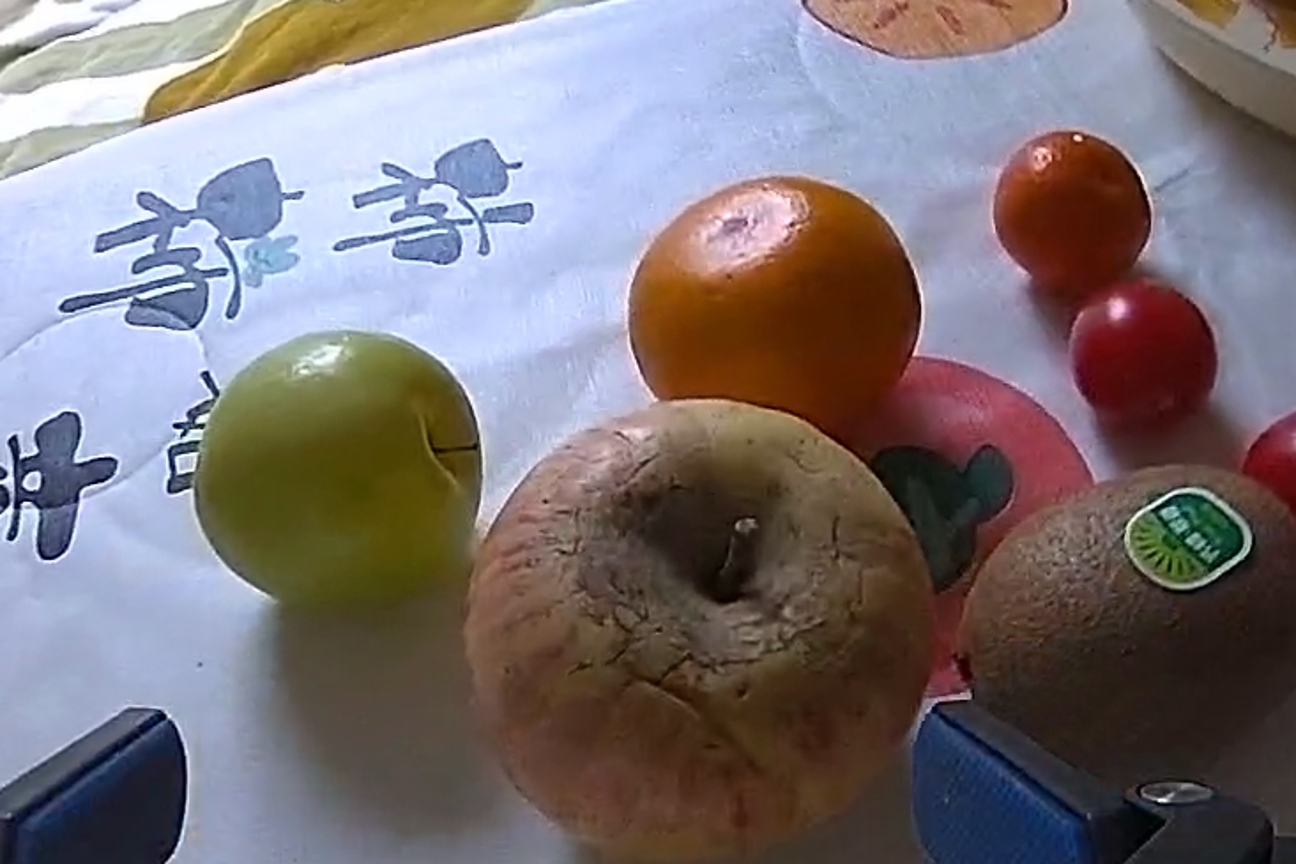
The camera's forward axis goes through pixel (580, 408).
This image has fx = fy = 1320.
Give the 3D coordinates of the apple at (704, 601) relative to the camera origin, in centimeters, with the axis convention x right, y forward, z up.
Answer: [2.2, 18.4, -2.4]
